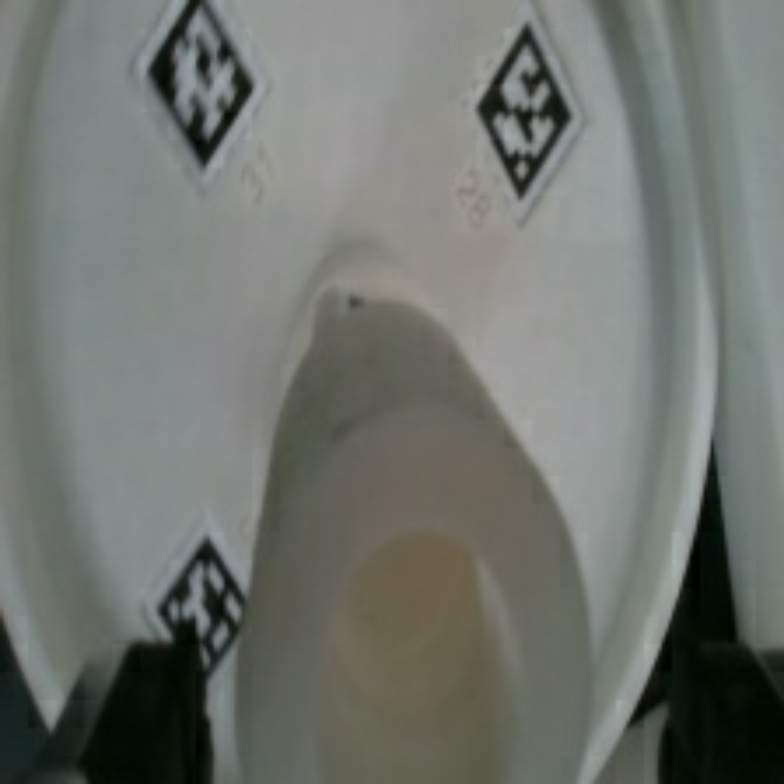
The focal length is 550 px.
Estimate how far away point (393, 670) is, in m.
0.083
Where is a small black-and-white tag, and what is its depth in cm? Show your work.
Position in the image: (530, 117)
Edges: (485, 125), (573, 93)
Size in pixels = √((573 − 485)² + (125 − 93)²) = 94 px
Actual size ≈ 2.6 cm
Distance = focal length × actual size ÷ size in pixels = 550 × 2.6 ÷ 94 = 15.2 cm
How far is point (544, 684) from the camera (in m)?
0.067
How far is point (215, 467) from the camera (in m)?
0.160
